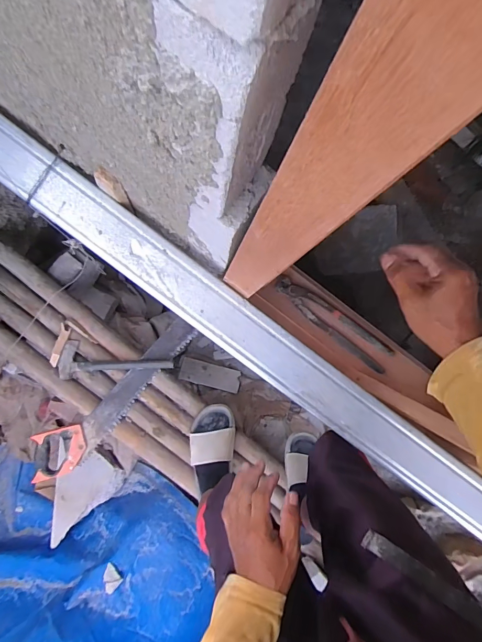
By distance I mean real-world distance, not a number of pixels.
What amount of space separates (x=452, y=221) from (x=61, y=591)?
5.474 feet

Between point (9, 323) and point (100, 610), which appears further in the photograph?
point (100, 610)

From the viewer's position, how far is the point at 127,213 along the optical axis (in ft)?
1.66

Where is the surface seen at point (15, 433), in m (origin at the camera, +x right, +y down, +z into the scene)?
(-0.700, 0.351, 1.171)

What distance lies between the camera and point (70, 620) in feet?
3.37

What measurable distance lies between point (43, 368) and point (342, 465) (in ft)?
2.41

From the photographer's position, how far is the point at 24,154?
0.49m

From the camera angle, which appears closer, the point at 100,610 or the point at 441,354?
the point at 441,354

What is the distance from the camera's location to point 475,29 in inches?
3.59

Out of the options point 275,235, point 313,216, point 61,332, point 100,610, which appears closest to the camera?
point 313,216

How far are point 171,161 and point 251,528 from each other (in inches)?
14.87

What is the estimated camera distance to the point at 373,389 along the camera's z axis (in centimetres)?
59.2

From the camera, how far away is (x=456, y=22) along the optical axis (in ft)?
0.30

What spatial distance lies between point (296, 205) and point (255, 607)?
0.39 metres

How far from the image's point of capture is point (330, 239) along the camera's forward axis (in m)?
1.11

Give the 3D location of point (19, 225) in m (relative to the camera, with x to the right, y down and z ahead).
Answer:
(-0.589, -0.254, 1.001)

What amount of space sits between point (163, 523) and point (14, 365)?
0.62m

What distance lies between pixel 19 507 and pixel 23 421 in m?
0.27

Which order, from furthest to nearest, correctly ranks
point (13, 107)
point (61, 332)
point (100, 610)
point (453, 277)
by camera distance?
point (100, 610) → point (61, 332) → point (13, 107) → point (453, 277)

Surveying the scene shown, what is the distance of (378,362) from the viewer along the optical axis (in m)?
0.61

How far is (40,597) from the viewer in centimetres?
109.9

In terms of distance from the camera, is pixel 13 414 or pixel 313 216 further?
pixel 13 414

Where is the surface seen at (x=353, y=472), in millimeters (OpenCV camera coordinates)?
(179, 239, 597)
